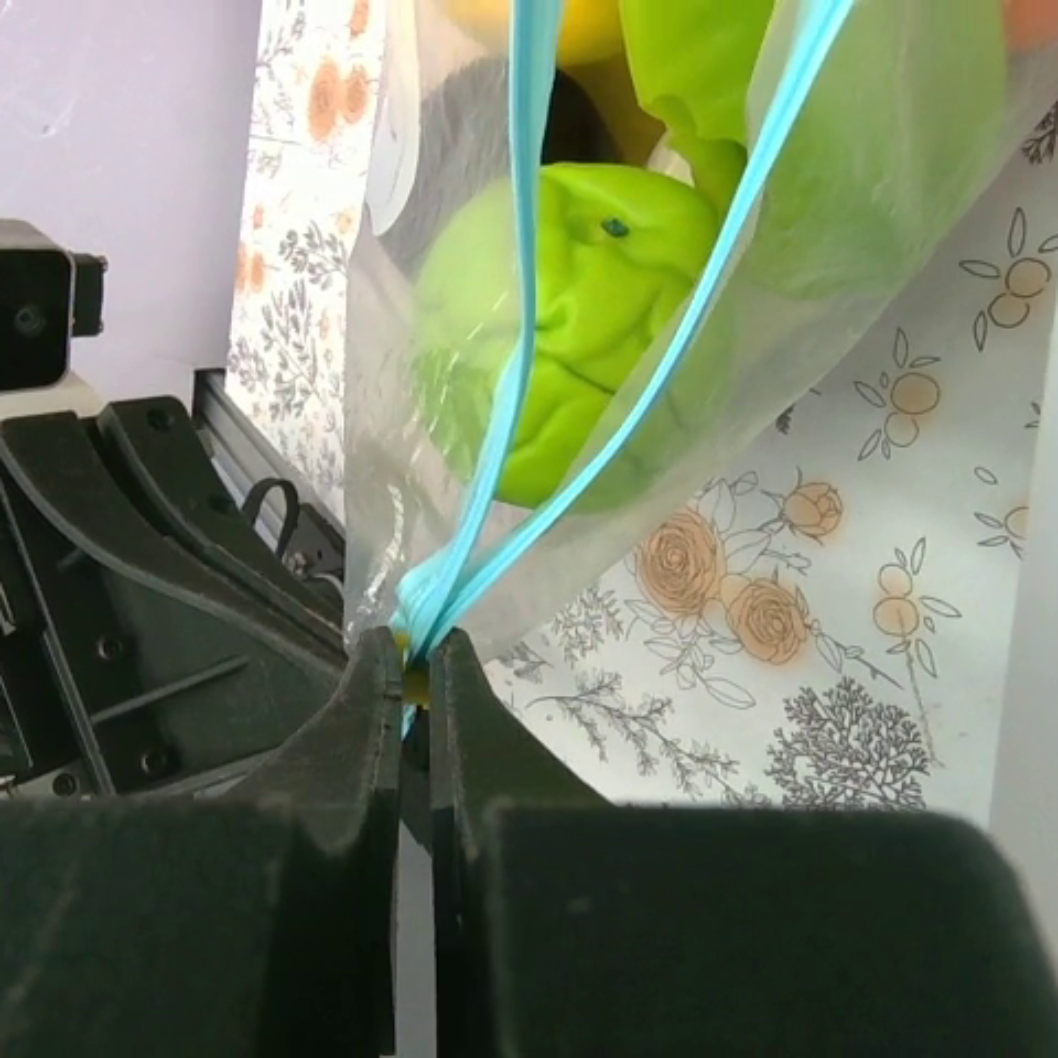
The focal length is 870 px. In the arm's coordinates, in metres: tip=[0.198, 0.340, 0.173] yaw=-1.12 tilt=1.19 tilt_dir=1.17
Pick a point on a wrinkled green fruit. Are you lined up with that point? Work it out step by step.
Wrinkled green fruit: pixel (629, 236)
Where the gripper would land, going straight down: (927, 580)
Offset right in the image ≈ 0.005 m (measured parallel to the ground, though from here the point appears left of the landing spot)
Offset up in the image ≈ 0.073 m
Image right, in the arm's axes = (cos(yaw), sin(yaw)) = (cos(-1.12), sin(-1.12)) = (0.436, -0.900)
Image up, in the arm's axes = (-sin(yaw), cos(yaw)) = (0.900, 0.436)
Move = offset right * image right + offset up * image up = 0.005 * (0.436, -0.900) + 0.073 * (0.900, 0.436) = (0.068, 0.027) m
Goal = tip + move = (0.198, 0.340) + (0.068, 0.027) = (0.266, 0.367) m
Length of the move = sqrt(0.068^2 + 0.027^2) = 0.073 m
Lined up (within 0.02 m)? 0.073 >= 0.02, so no
